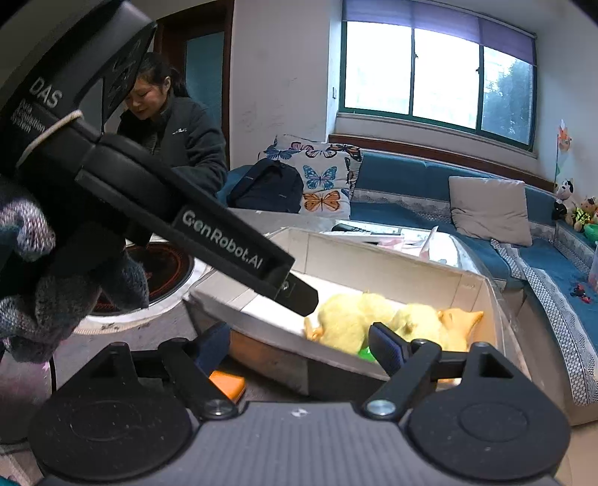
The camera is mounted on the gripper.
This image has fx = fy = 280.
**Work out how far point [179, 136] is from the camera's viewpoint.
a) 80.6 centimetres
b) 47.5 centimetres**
a

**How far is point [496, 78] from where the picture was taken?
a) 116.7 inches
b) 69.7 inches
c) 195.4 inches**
b

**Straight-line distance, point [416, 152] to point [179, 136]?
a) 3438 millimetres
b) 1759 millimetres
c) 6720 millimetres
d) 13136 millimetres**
b

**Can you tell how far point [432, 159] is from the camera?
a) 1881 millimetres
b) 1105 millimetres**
a

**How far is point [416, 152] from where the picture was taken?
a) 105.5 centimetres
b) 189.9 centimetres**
b

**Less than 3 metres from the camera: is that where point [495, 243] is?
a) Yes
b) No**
a

